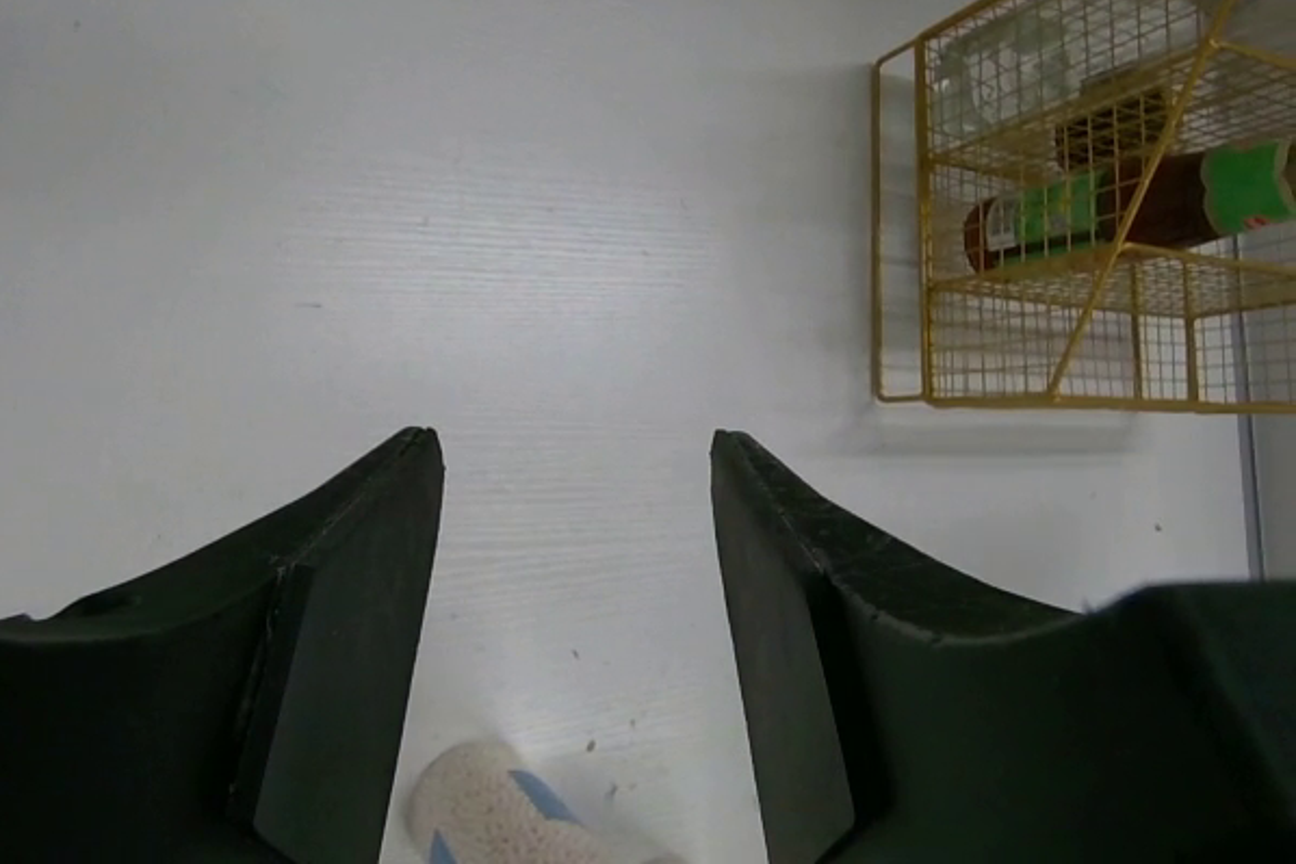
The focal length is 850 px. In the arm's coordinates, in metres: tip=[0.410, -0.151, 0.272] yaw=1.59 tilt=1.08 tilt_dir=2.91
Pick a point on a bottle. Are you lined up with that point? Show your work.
Bottle: at (1225, 191)
Spot straight below the gripper: (356, 461)
Gap right in the picture ≈ 0.353 m
Gap up in the picture ≈ 0.120 m
Picture right, in the arm's axes = (cos(yaw), sin(yaw)) = (cos(1.59), sin(1.59)) = (-0.019, 1.000)
Picture up, in the arm's axes = (-sin(yaw), cos(yaw)) = (-1.000, -0.019)
Move = gap right * picture right + gap up * picture up = 0.353 * (-0.019, 1.000) + 0.120 * (-1.000, -0.019) = (-0.127, 0.351) m
Goal = tip + move = (0.410, -0.151) + (-0.127, 0.351) = (0.283, 0.200) m
Distance to move = sqrt((-0.127)^2 + 0.351^2) = 0.373 m
Lined up (within 0.02 m)? 0.373 >= 0.02, so no
